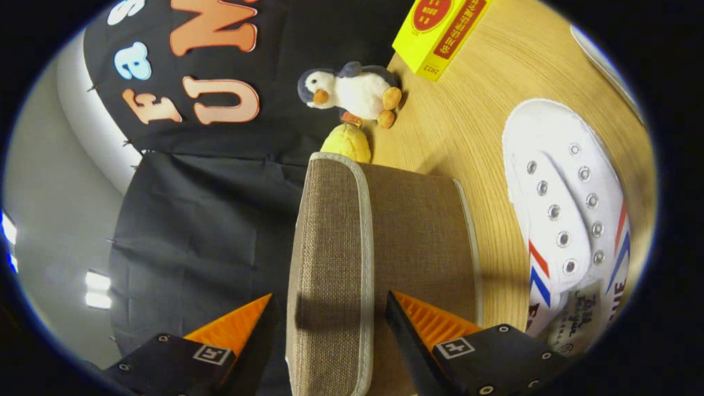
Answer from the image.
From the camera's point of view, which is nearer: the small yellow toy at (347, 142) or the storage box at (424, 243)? the storage box
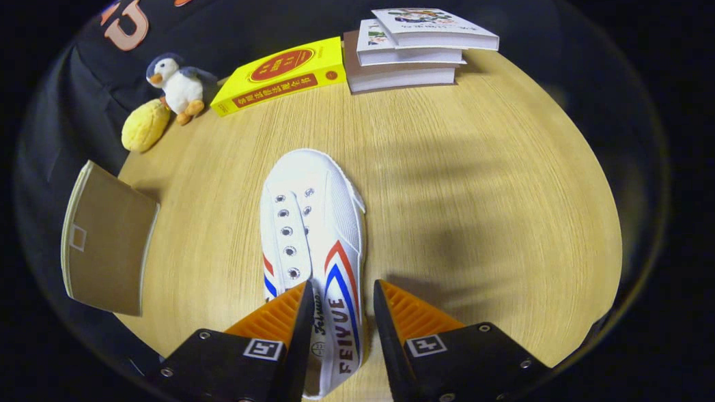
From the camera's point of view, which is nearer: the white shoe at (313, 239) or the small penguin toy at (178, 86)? the white shoe
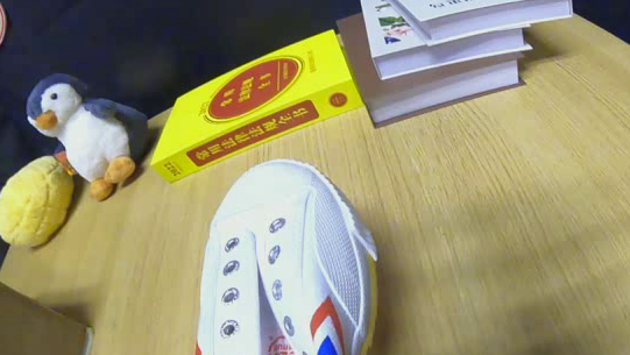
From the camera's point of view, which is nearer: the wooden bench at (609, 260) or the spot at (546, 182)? the wooden bench at (609, 260)
